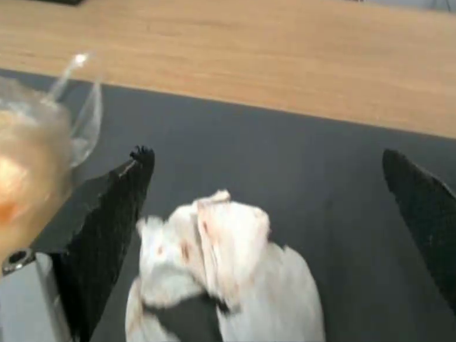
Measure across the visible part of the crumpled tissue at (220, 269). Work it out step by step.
Physical span ≈ 7.9 cm
Endpoints: (138, 275), (307, 264)
Span in the image = √((307 − 138)² + (275 − 264)²) = 169 px
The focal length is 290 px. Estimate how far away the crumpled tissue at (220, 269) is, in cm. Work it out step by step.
Distance = focal length × physical span / span in the image = 290 × 7.9 / 169 = 13.6 cm
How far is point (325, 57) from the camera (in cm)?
29.4
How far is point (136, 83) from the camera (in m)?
0.249
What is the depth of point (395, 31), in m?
0.342
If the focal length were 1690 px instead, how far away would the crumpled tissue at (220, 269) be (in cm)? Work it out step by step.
Distance = focal length × physical span / span in the image = 1690 × 7.9 / 169 = 79.0 cm
